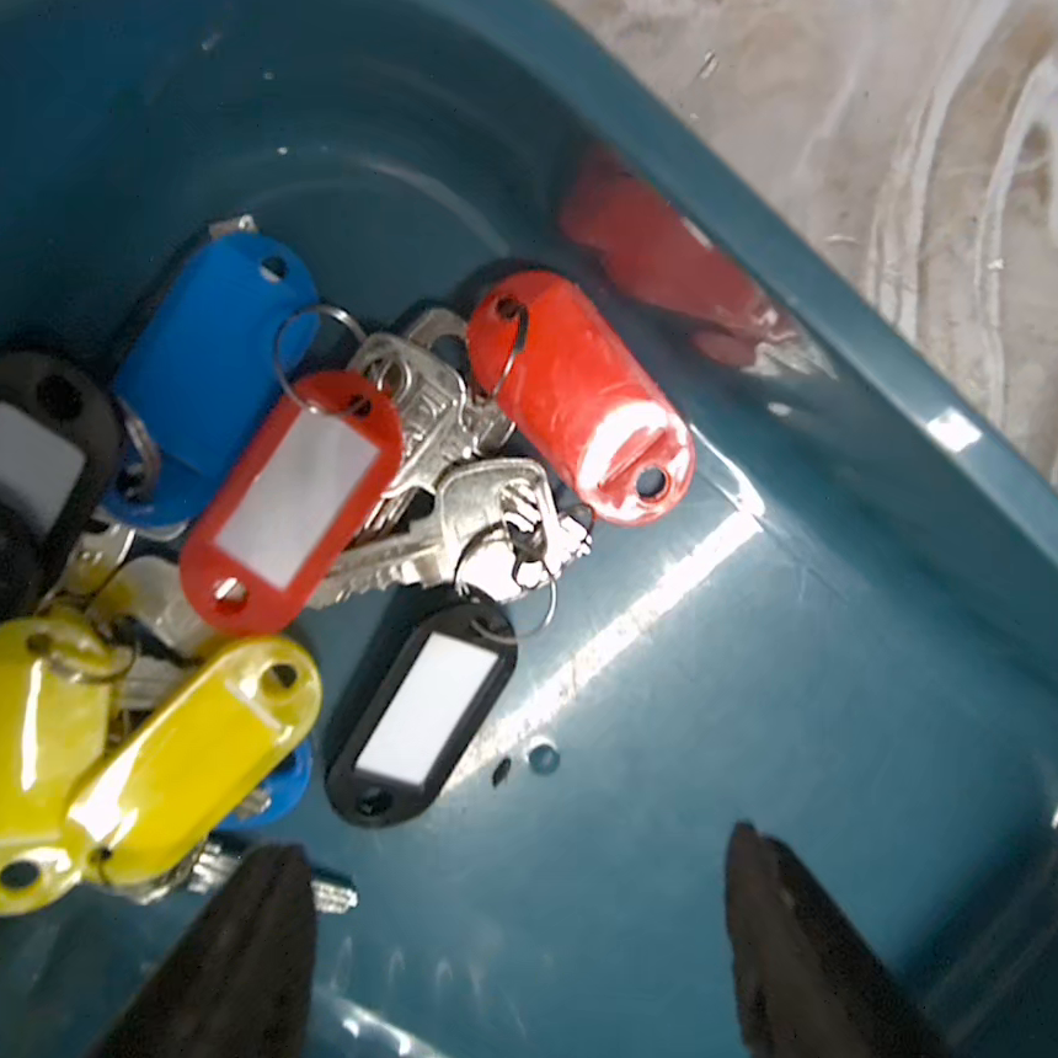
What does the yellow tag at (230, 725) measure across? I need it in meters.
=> 0.021 m
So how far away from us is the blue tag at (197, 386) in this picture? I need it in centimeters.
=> 12.9 cm
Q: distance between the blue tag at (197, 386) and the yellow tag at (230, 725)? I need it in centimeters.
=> 5.4 cm
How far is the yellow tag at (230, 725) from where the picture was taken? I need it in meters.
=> 0.140 m
